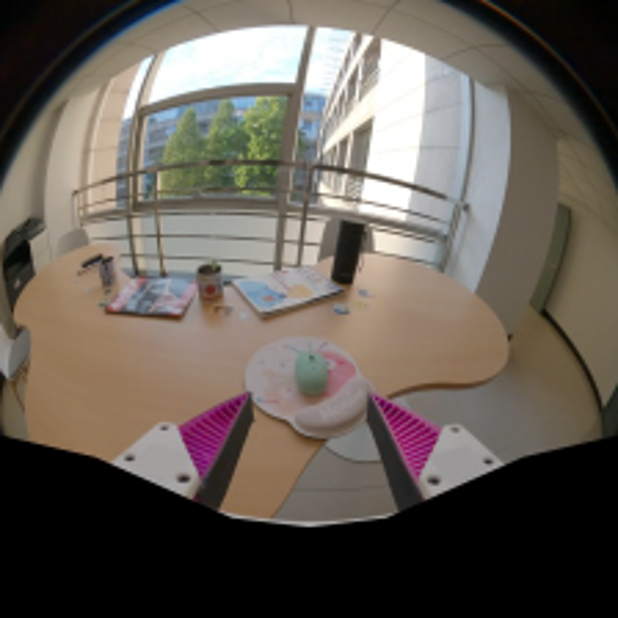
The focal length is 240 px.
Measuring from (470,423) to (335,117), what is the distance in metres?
2.561

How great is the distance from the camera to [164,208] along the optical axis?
67.35 inches

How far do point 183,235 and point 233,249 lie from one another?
0.474 m

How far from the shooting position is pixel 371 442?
3.467 feet

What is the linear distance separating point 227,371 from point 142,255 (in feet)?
7.227

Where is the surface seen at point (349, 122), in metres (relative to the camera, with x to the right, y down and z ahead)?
(0.354, -1.658, 1.659)

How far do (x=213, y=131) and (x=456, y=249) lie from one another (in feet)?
7.508

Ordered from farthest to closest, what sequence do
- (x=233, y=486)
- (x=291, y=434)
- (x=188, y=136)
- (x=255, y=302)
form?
(x=188, y=136) > (x=255, y=302) > (x=291, y=434) > (x=233, y=486)

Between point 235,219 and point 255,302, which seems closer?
point 255,302

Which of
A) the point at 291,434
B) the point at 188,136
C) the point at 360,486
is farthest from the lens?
the point at 188,136

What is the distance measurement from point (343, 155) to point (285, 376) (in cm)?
193.5

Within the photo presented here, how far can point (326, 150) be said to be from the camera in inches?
67.01

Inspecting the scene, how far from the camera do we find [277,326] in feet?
1.876

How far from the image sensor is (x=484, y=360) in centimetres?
53.8

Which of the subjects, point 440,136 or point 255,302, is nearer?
point 255,302

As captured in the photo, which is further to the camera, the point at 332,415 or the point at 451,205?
the point at 451,205

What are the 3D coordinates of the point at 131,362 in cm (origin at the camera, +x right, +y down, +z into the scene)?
(-37.9, 11.6, 39.7)

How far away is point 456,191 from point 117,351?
2.484 metres

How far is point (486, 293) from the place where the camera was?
1590 millimetres

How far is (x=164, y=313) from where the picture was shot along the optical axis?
54.2cm

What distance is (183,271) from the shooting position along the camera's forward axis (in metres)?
2.021

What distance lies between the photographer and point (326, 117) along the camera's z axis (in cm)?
155.0

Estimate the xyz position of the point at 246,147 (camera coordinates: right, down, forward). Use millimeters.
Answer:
(-474, -1218, 1490)
